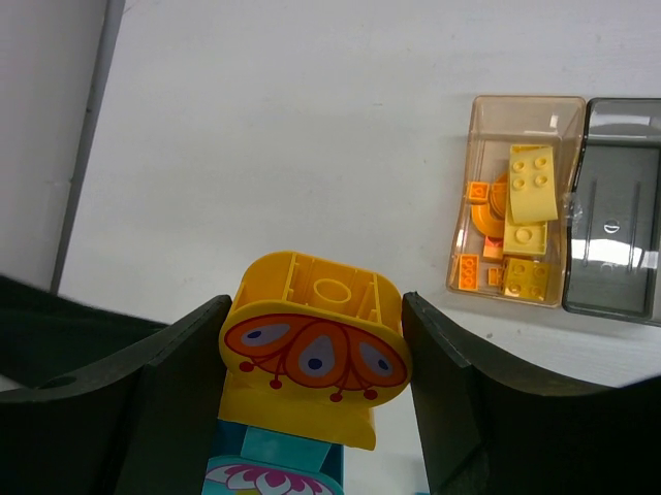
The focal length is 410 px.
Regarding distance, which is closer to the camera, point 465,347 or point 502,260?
point 465,347

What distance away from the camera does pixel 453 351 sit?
9.0 cm

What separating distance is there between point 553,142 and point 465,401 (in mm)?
352

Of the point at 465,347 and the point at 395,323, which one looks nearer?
the point at 465,347

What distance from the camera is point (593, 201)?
345 mm

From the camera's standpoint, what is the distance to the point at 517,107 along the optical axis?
12.81 inches

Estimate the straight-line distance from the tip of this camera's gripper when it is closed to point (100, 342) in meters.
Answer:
0.083

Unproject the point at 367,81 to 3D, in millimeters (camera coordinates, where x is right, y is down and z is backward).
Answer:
(37, -179, -432)

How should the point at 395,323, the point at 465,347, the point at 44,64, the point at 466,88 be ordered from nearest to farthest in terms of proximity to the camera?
the point at 465,347, the point at 395,323, the point at 466,88, the point at 44,64

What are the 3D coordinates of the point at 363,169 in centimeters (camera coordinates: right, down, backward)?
(3.1, -8.3, -41.9)

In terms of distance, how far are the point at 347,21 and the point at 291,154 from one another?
0.531 ft

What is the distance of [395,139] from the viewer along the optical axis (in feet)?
1.352

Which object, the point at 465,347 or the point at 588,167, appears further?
the point at 588,167

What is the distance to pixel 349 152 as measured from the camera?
1.399 ft

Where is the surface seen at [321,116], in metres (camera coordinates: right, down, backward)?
(-0.012, -0.146, -0.443)

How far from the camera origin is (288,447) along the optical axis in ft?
0.515

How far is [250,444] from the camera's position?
157 millimetres

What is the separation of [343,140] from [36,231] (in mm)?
483

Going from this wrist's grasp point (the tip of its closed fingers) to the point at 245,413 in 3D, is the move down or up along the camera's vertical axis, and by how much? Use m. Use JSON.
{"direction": "down", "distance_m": 0.036}

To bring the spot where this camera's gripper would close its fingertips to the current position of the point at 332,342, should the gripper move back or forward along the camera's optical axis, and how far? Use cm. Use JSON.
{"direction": "back", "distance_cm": 2.7}

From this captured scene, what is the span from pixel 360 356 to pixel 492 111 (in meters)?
0.292

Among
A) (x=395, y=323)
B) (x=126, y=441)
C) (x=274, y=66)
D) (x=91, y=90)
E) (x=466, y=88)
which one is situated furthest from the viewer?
(x=91, y=90)

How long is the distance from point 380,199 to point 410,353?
292 millimetres

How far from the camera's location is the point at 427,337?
0.110 metres

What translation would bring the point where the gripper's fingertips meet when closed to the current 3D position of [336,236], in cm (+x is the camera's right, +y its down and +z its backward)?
(0.9, -3.3, -26.8)

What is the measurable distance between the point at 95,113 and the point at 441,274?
1.703 feet

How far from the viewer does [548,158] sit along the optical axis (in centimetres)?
31.7
